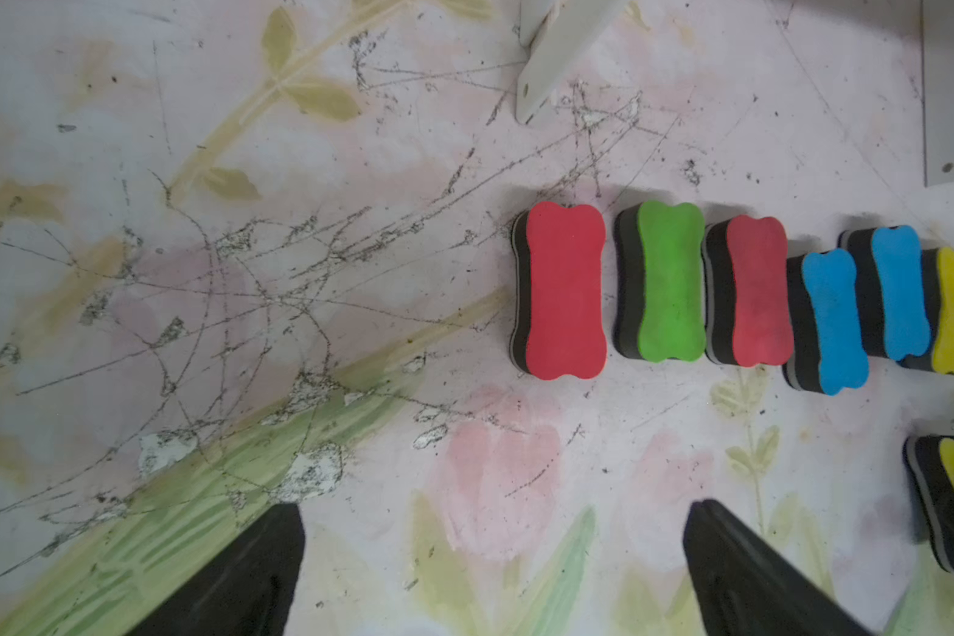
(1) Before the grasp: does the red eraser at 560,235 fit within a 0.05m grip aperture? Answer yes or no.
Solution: Yes.
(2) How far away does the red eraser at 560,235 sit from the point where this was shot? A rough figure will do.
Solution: 0.18m.
